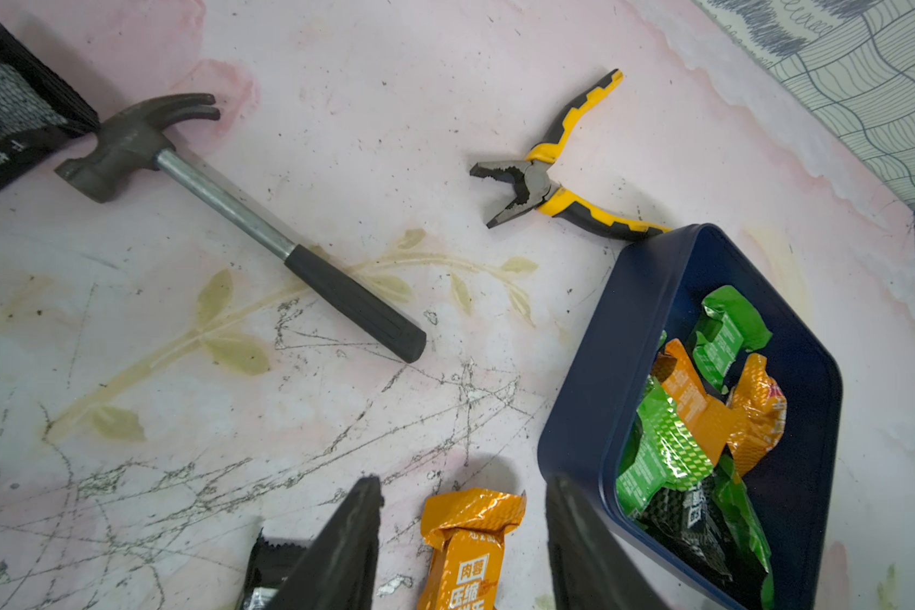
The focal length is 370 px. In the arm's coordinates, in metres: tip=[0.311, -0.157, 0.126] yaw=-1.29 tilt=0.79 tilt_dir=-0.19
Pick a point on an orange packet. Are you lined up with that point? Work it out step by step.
Orange packet: pixel (754, 399)
Going straight down, the gripper lands at: (378, 437)
Error right in the picture ≈ 0.293 m
Error up in the picture ≈ 0.010 m
Picture right, in the arm's axes = (cos(yaw), sin(yaw)) = (cos(-1.29), sin(-1.29)) = (0.277, -0.961)
Picture up, in the arm's axes = (-sin(yaw), cos(yaw)) = (0.961, 0.277)
Move = error right · picture right + error up · picture up = 0.293 · (0.277, -0.961) + 0.010 · (0.961, 0.277) = (0.091, -0.279) m
Target = tip + move = (0.311, -0.157) + (0.091, -0.279) = (0.402, -0.436) m
Length of the move = √(0.091² + (-0.279)²) = 0.293 m
Lined up (within 0.02 m)? 0.293 ≥ 0.02, so no
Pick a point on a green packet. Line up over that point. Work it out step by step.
Green packet: pixel (729, 329)
Going straight down, the gripper lands at: (378, 437)
Error right in the picture ≈ 0.269 m
Error up in the picture ≈ 0.061 m
Picture right, in the arm's axes = (cos(yaw), sin(yaw)) = (cos(-1.29), sin(-1.29)) = (0.277, -0.961)
Picture up, in the arm's axes = (-sin(yaw), cos(yaw)) = (0.961, 0.277)
Move = error right · picture right + error up · picture up = 0.269 · (0.277, -0.961) + 0.061 · (0.961, 0.277) = (0.133, -0.242) m
Target = tip + move = (0.311, -0.157) + (0.133, -0.242) = (0.444, -0.399) m
Length of the move = √(0.133² + (-0.242)²) = 0.276 m
Lined up before moving (within 0.02 m)? 0.276 ≥ 0.02, so no
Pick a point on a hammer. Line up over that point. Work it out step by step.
Hammer: pixel (133, 144)
Going straight down, the gripper lands at: (378, 437)
Error right in the picture ≈ -0.112 m
Error up in the picture ≈ 0.119 m
Picture right, in the arm's axes = (cos(yaw), sin(yaw)) = (cos(-1.29), sin(-1.29)) = (0.277, -0.961)
Picture up, in the arm's axes = (-sin(yaw), cos(yaw)) = (0.961, 0.277)
Move = error right · picture right + error up · picture up = -0.112 · (0.277, -0.961) + 0.119 · (0.961, 0.277) = (0.083, 0.141) m
Target = tip + move = (0.311, -0.157) + (0.083, 0.141) = (0.394, -0.016) m
Length of the move = √(0.083² + 0.141²) = 0.164 m
Lined up before moving (within 0.02 m)? 0.164 ≥ 0.02, so no
